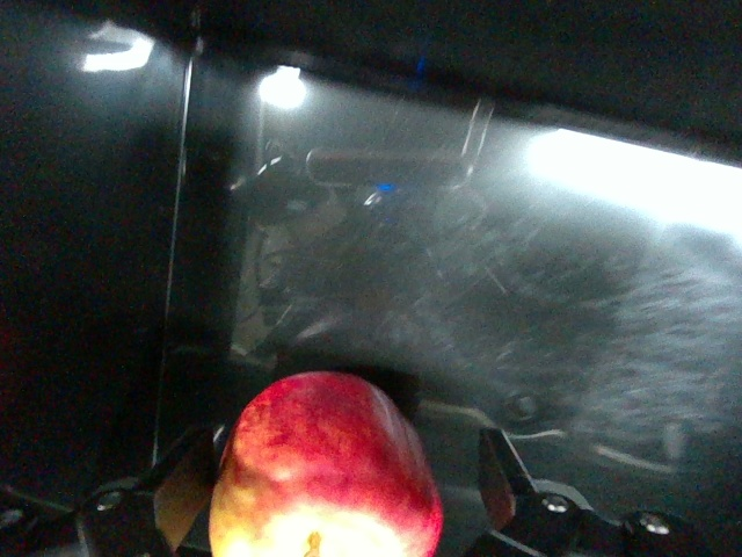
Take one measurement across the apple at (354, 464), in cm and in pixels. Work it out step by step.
Real span ≈ 6.4 cm
Opposite edges: (222, 464), (427, 464)
Span in the image = 427 − 222 = 205 px
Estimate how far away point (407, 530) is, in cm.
12.3
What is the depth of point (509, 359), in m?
0.175
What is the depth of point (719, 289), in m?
0.162
